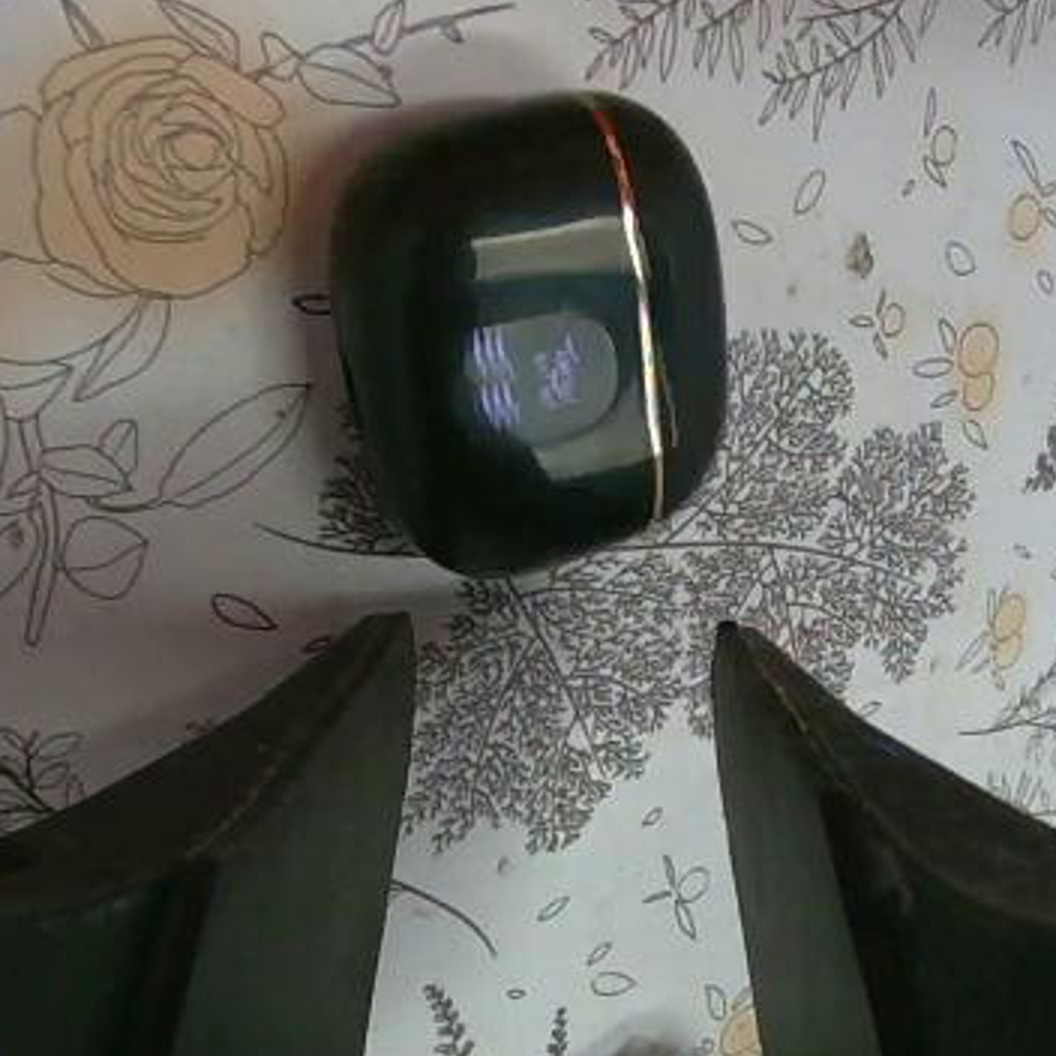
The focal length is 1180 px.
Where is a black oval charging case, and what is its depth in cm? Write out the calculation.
Location: (529, 322)
Edges: (490, 112), (583, 552)
Span in pixels = sqrt((583 - 490)**2 + (552 - 112)**2) = 450 px
Actual span ~ 4.9 cm
Depth = focal length * actual span / span in pixels = 1180 * 4.9 / 450 = 12.8 cm
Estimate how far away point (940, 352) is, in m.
0.200
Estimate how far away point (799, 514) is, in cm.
19.1
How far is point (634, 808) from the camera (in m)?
0.187
